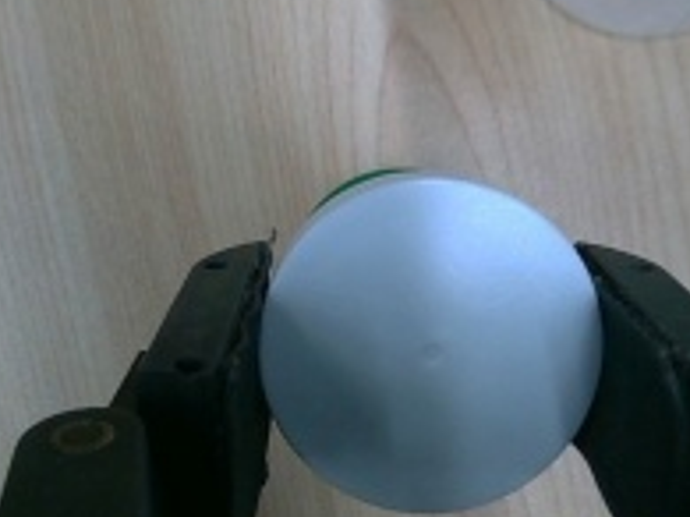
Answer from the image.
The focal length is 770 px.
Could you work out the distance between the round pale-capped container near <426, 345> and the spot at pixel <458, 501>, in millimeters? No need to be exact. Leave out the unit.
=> 19
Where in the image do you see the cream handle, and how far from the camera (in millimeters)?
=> not in the image
